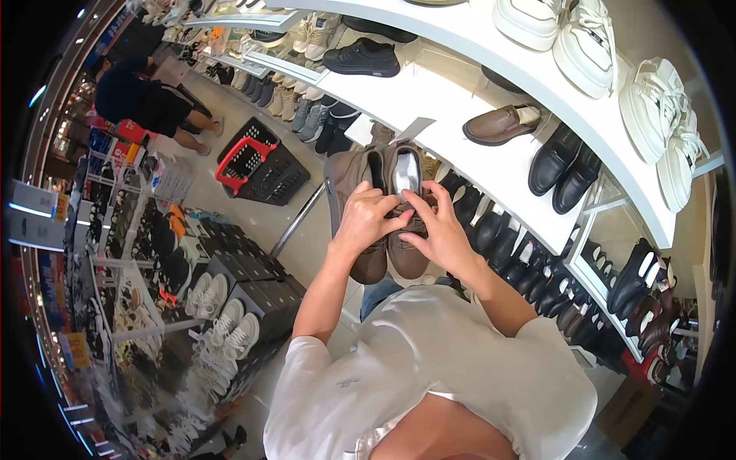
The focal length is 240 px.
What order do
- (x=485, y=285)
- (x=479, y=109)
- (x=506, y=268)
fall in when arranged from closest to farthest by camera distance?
1. (x=485, y=285)
2. (x=479, y=109)
3. (x=506, y=268)

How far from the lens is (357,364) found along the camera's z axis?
287mm

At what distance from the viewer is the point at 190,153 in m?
1.724

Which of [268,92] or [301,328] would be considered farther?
[268,92]

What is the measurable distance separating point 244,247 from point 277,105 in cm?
93.0

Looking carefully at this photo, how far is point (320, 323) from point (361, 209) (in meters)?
0.215

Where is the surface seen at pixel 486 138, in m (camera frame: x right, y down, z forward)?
(0.313, -0.242, 0.553)

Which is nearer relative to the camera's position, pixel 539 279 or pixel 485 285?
pixel 485 285

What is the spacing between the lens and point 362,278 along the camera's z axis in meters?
0.468

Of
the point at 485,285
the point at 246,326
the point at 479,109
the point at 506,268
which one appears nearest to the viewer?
the point at 485,285

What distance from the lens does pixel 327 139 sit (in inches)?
46.51

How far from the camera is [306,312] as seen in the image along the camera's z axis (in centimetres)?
39.6

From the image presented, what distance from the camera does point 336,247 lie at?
38.1 centimetres

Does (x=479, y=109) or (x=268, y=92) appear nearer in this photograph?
(x=479, y=109)

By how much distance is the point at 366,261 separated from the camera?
1.498 ft

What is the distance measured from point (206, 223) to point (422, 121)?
1.451m

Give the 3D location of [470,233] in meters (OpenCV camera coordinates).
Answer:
(0.404, 0.026, 0.896)

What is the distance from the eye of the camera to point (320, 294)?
0.391 metres

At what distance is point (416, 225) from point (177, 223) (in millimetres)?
1269

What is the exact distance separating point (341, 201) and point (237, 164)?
1.219 meters

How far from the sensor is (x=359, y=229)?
0.358m

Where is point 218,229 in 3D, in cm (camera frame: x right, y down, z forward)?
(-97.7, 1.6, 129.3)

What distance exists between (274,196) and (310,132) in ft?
1.445
